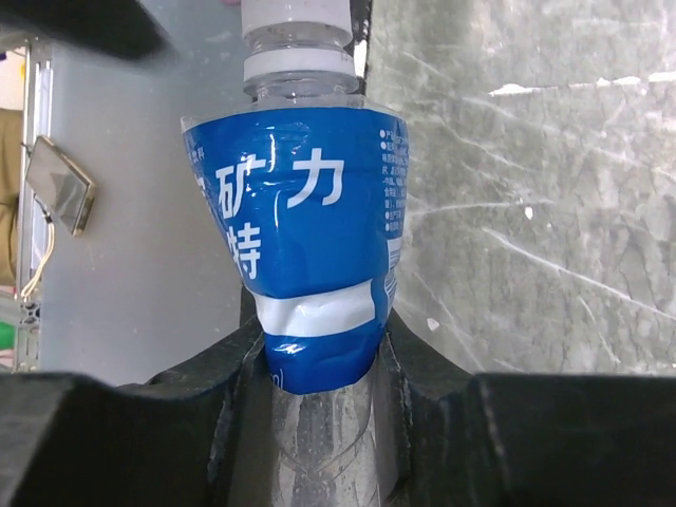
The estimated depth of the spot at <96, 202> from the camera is 53 cm.
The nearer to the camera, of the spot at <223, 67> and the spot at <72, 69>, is the spot at <223, 67>.
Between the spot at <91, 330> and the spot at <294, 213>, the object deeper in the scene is the spot at <91, 330>.
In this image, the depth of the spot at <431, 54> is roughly 32 cm.
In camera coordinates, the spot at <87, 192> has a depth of 52 cm.
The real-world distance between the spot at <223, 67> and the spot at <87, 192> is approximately 25 cm.
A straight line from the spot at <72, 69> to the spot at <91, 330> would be 35 cm long.
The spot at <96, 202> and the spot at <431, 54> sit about 45 cm from each other.
